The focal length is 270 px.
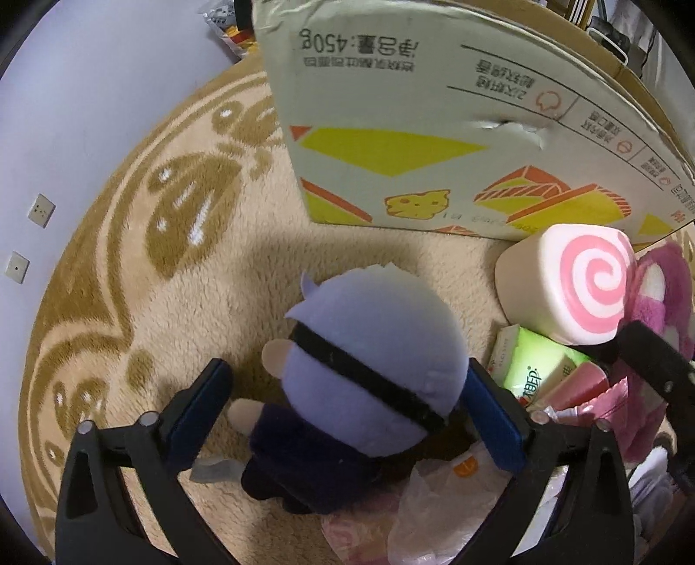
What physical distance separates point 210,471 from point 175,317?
0.081m

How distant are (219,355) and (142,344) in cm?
5.3

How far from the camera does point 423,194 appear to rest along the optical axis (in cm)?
9.8

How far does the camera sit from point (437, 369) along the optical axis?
0.075 m

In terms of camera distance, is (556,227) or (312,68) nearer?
(312,68)

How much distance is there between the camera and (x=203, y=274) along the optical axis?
0.131m

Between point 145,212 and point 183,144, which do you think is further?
point 183,144

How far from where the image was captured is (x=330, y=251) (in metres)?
0.132

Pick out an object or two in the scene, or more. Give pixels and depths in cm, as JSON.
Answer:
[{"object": "rug", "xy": [173, 278], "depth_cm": 13.2}, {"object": "doll", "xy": [369, 369], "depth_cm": 7.3}]

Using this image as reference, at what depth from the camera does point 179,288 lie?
0.423 ft

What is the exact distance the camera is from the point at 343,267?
12.9 centimetres

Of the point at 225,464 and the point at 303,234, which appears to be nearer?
the point at 225,464

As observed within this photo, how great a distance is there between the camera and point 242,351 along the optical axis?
116 millimetres

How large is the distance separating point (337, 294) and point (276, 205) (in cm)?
8.0

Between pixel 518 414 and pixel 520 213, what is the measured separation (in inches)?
3.36

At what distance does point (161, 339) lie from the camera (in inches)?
4.63

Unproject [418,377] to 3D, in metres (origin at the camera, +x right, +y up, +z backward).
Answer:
(0.022, -0.027, -0.073)

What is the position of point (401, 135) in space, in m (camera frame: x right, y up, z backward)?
(0.017, 0.043, -0.069)
